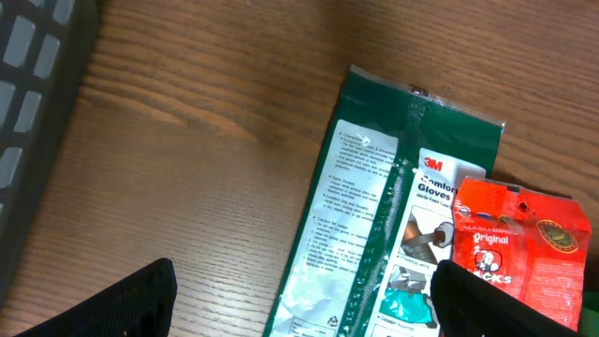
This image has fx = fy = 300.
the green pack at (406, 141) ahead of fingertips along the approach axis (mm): 159
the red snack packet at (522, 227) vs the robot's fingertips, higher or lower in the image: higher
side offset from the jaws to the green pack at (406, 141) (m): 0.087 to the right
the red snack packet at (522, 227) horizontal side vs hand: right
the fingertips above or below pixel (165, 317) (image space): above
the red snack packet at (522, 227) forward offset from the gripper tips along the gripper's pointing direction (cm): 11.4
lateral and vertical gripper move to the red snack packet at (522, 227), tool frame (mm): 169 to the right, then 68 down
